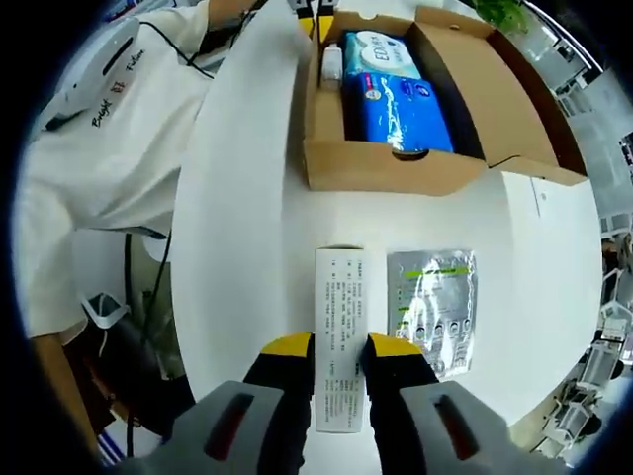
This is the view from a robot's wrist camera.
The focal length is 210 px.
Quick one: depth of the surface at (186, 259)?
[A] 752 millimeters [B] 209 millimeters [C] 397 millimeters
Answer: B
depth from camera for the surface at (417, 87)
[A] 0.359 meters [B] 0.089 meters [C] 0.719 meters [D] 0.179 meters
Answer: D
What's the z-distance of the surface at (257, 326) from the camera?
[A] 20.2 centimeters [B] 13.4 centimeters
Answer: A
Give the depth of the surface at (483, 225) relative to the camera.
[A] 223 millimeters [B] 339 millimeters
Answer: A
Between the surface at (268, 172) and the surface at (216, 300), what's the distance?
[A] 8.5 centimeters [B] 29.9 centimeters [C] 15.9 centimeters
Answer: C
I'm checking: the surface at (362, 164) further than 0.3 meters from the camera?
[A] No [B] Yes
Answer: A
